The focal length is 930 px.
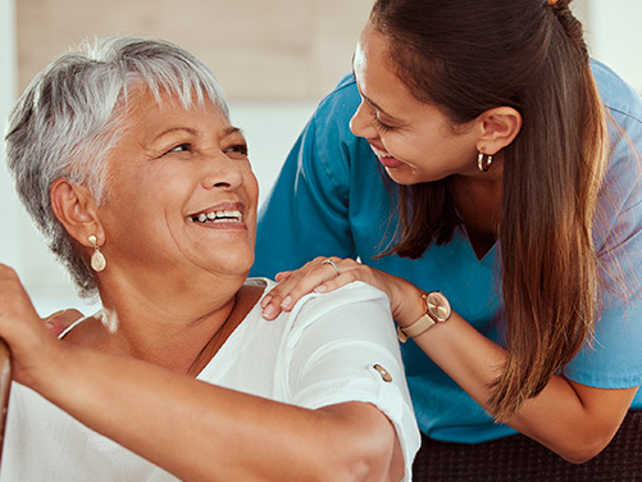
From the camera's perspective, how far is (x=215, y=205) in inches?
46.6

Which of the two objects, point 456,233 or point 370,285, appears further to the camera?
point 456,233

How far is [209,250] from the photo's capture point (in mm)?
1163

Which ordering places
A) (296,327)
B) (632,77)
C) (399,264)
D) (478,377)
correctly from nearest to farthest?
(296,327) → (478,377) → (399,264) → (632,77)

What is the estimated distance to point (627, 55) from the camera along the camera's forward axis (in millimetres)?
4021

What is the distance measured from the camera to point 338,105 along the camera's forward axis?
5.05ft

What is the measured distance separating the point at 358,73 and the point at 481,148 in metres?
0.20

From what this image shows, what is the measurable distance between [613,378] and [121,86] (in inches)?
30.6

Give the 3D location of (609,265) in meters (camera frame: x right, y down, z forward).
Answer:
(0.39, 0.03, 1.28)

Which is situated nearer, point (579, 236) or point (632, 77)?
point (579, 236)

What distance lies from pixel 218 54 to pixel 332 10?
0.51m

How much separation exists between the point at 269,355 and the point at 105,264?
269mm

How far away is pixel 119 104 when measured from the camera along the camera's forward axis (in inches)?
46.9

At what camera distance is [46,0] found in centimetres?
360

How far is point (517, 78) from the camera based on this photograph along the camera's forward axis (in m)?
1.19

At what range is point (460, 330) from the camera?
1.28m

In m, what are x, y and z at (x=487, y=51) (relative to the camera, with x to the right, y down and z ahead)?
(0.21, -0.24, 1.17)

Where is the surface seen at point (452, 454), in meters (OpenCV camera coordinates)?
(0.21, 0.34, 1.50)

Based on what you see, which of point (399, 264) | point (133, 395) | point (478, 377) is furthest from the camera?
point (399, 264)

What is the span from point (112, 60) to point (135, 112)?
81 millimetres

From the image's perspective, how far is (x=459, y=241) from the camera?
4.86ft

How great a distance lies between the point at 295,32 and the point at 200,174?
109 inches

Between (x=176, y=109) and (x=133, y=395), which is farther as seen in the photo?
(x=176, y=109)
